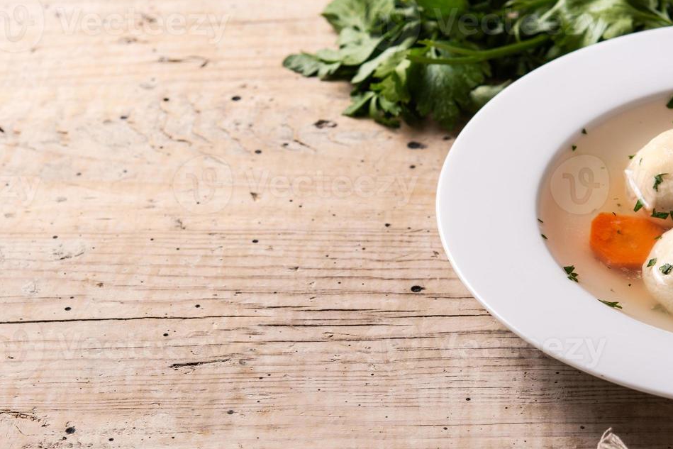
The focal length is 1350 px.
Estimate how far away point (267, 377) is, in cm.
44.5
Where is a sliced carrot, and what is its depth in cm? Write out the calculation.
Pixel: (623, 239)
Edges: (588, 239), (657, 239)
Apparent span = 657 − 588 = 69 px
Actual span ≈ 2.3 cm
Distance from the camera = focal length × actual span / apparent span = 1350 × 2.3 / 69 = 45.0 cm
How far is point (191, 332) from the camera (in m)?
0.461
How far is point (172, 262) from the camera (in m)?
0.487
